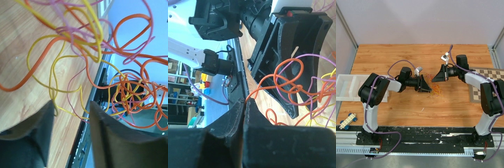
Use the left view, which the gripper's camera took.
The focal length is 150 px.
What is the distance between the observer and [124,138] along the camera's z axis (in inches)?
2.45

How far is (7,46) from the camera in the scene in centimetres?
13.6

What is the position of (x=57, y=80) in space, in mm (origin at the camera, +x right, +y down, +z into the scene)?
(-42, -5, 240)

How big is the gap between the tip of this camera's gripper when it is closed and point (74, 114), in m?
0.188

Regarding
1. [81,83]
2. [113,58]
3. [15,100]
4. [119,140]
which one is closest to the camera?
[119,140]

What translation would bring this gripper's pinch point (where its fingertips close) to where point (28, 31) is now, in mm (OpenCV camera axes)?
(-48, -76, 14)

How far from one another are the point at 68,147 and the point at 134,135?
0.279 meters

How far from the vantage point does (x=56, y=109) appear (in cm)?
23.7

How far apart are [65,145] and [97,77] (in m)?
0.274

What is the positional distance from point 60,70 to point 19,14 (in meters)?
0.111

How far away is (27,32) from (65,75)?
0.390 feet

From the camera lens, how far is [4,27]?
0.130m

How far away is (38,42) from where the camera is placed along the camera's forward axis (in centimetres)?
18.0

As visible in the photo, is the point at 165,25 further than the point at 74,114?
Yes

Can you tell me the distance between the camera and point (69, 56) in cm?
26.4

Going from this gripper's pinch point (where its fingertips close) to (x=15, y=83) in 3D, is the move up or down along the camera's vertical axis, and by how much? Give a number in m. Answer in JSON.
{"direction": "up", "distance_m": 0.019}

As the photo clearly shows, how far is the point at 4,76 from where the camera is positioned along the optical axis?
0.446 ft

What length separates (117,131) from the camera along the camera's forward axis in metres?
0.078

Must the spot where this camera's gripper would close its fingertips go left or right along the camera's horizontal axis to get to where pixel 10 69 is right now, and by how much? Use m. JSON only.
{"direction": "left", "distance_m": 0.059}

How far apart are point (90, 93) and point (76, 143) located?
144mm

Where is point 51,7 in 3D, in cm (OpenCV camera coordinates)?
(-4.4, -10.4, 20.1)

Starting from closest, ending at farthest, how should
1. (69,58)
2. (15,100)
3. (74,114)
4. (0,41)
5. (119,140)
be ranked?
(119,140) < (0,41) < (15,100) < (69,58) < (74,114)

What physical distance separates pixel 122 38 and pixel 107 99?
343mm

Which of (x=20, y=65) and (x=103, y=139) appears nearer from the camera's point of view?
(x=103, y=139)

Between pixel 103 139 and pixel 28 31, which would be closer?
pixel 103 139

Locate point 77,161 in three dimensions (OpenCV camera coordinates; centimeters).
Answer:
(-1.7, 19.6, 38.1)

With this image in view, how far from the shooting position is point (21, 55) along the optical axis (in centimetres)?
15.5
